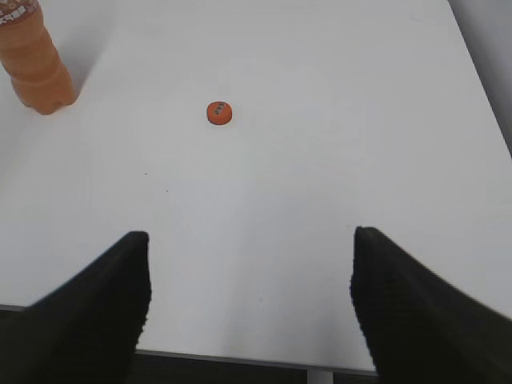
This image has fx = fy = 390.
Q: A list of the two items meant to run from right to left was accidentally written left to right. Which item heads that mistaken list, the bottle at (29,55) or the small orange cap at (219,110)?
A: The bottle
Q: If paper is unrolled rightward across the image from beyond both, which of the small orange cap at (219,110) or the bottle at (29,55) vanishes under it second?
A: The small orange cap
